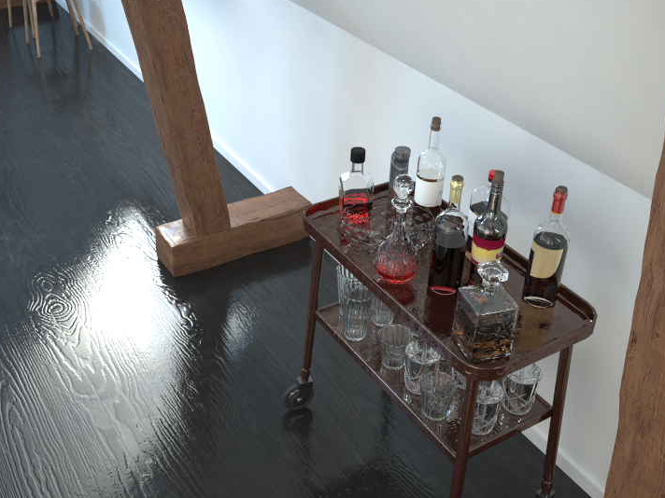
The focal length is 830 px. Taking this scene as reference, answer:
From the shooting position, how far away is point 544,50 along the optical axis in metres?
1.62

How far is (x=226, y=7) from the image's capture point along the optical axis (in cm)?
357

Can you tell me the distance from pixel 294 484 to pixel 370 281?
0.75 metres

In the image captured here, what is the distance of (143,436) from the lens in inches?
99.7

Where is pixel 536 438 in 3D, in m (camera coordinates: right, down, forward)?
(0.62, 0.58, 2.55)

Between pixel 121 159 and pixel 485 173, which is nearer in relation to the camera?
pixel 485 173

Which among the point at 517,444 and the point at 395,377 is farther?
the point at 517,444

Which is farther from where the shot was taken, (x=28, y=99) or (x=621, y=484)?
(x=28, y=99)

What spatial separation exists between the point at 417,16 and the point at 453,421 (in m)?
1.01

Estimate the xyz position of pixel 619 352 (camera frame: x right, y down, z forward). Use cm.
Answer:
(74, 27, 216)

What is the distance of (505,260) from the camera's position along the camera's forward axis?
2132 millimetres

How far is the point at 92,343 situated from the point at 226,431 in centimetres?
64

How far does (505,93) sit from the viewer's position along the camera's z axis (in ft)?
6.77

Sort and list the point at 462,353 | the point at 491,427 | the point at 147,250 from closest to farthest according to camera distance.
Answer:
the point at 462,353 → the point at 491,427 → the point at 147,250

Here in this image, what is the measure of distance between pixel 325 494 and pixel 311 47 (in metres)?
1.60

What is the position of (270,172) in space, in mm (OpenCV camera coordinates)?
(-276, -338, 3660)

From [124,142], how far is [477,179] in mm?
2268

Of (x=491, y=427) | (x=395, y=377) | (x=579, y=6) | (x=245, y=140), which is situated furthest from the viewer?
(x=245, y=140)

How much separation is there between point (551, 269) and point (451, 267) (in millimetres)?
226

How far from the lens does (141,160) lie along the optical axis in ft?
13.1

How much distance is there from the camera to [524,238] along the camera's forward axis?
7.70 feet

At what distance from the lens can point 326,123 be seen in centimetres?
311

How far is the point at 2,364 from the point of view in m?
2.78
